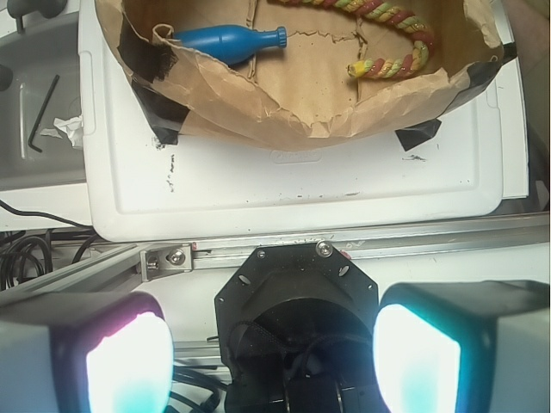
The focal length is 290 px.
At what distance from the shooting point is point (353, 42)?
263mm

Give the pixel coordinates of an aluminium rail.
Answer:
(229, 252)

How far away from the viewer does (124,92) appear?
272 millimetres

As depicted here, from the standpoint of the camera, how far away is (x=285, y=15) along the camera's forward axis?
0.866ft

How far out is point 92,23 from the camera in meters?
0.27

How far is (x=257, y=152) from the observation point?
27.3cm

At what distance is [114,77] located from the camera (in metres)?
0.27

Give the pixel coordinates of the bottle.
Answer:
[228, 40]

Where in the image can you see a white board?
(284,188)

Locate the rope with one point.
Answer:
(387, 64)

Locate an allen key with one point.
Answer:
(41, 111)
